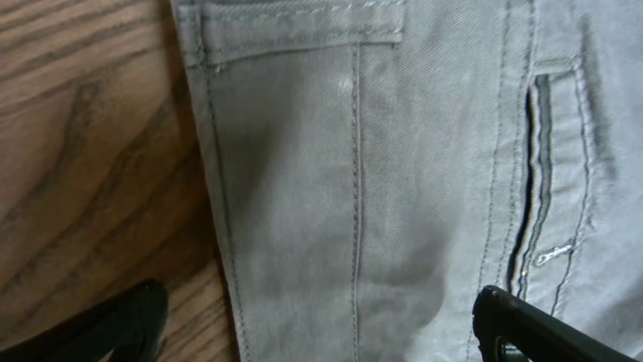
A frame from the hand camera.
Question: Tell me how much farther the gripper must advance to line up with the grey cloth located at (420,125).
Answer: 39 mm.

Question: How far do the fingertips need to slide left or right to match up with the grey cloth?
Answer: Right 34 mm.

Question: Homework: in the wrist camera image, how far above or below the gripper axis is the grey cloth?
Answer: Up 40 mm.

